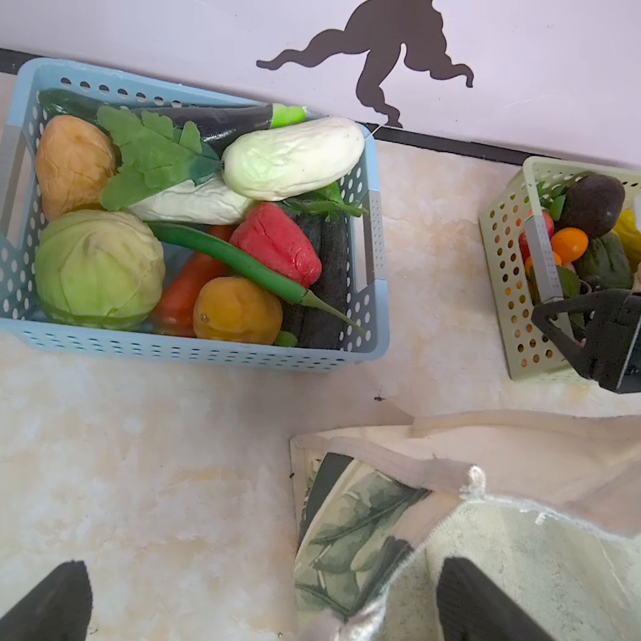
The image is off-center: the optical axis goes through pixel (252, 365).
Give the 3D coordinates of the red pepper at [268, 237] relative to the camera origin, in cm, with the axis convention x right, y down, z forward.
(0.6, -8.6, 33.4)
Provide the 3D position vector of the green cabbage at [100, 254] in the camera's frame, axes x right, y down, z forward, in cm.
(-10.9, -6.1, 28.1)
